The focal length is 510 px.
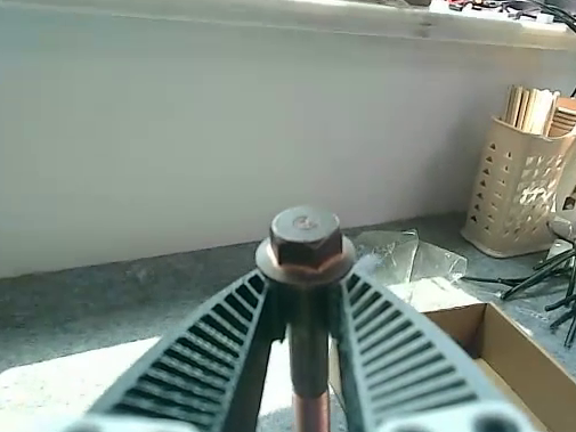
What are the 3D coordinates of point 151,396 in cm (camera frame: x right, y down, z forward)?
(-2.3, 3.0, 8.8)

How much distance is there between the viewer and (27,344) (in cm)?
40.7

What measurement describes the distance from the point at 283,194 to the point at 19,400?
31.3cm

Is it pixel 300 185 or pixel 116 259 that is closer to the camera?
pixel 116 259

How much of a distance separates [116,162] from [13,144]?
0.270ft

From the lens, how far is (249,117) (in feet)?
1.68

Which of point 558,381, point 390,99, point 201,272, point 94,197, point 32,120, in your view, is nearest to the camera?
point 558,381

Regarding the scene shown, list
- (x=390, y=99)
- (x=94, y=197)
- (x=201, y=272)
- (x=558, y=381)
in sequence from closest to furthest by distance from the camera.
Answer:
1. (x=558, y=381)
2. (x=94, y=197)
3. (x=201, y=272)
4. (x=390, y=99)

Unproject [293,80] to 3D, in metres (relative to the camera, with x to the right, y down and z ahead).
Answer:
(0.006, -0.137, 0.513)

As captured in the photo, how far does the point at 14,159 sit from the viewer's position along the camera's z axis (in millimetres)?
437

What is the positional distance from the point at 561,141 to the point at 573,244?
0.12 metres

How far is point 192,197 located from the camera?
52.6 cm

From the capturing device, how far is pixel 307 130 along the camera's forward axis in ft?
1.80

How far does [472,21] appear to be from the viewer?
552 mm

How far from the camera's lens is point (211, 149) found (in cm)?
51.0

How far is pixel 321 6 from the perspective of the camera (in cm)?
46.3

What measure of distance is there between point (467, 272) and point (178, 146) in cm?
34.3

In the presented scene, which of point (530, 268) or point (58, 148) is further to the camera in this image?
point (530, 268)

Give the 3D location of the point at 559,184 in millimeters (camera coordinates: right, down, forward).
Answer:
(327, -38, 607)

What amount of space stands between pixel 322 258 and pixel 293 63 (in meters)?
0.42

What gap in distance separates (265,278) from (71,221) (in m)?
0.41

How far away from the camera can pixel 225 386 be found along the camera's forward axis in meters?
0.09

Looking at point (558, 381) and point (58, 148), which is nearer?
point (558, 381)
